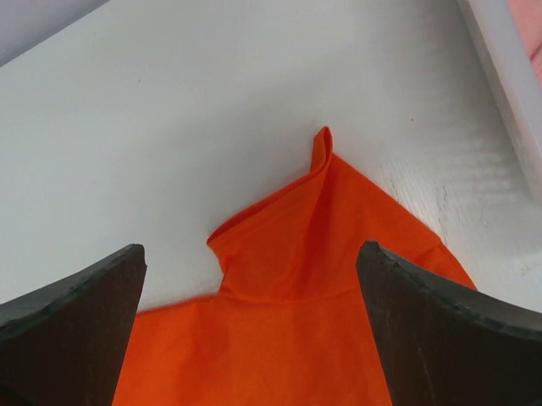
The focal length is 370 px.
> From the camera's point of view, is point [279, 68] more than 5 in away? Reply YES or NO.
YES
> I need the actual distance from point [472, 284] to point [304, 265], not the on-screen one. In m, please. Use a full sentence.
A straight line from point [472, 284] to point [304, 265] would be 0.123 m long.
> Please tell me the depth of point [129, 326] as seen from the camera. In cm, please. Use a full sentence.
From where the picture was taken, point [129, 326] is about 12.9 cm away.
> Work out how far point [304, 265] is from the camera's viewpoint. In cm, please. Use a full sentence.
The camera sees point [304, 265] at a depth of 28.9 cm.
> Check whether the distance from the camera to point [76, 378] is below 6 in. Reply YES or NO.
YES
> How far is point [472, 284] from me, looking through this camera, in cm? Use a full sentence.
In this image, the depth of point [472, 284] is roughly 27.4 cm.
